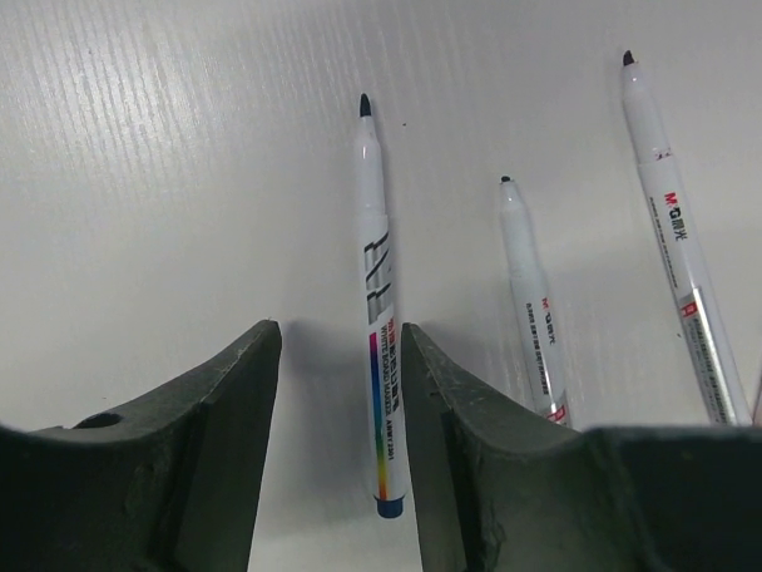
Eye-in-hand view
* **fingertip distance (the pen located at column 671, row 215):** 10.2 cm.
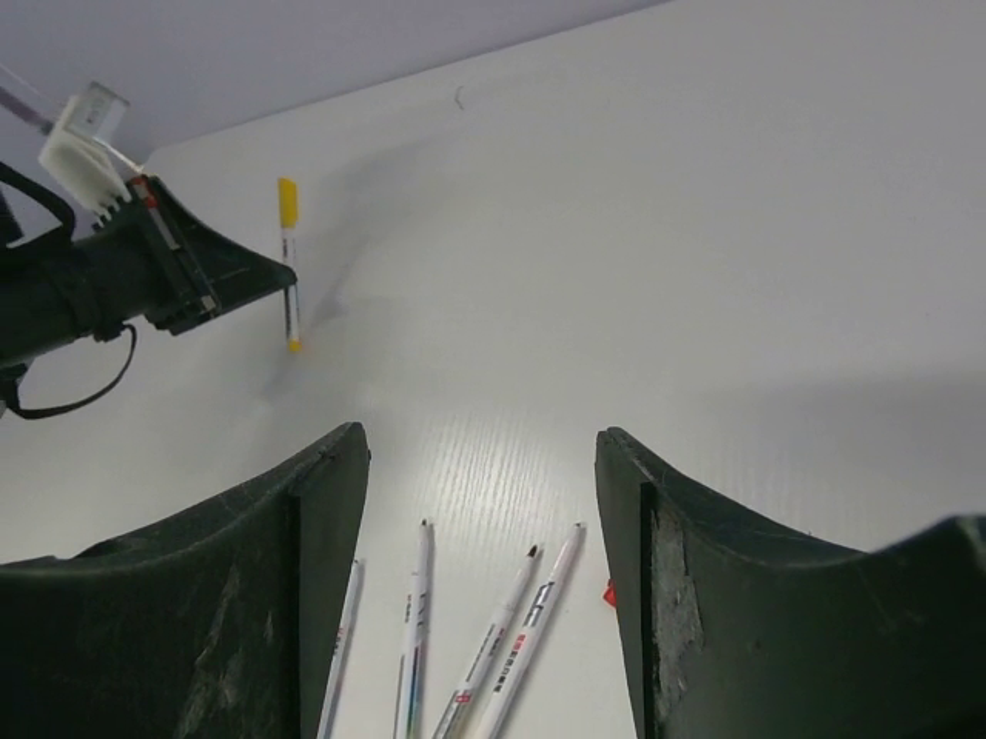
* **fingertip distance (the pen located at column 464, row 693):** 21.6 cm.
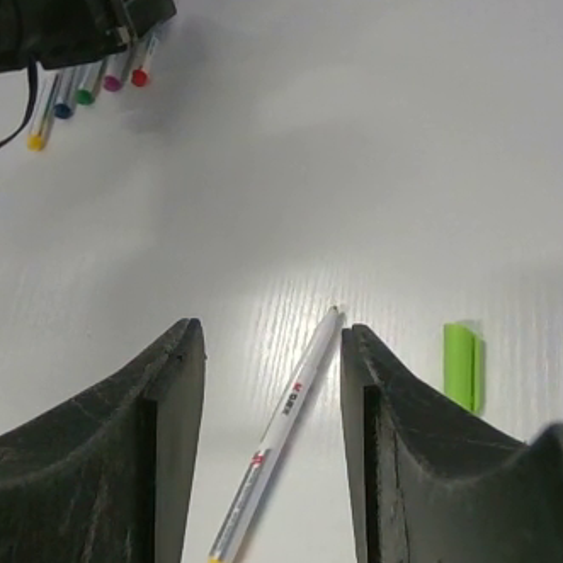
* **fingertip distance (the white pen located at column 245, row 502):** 17.3 cm.
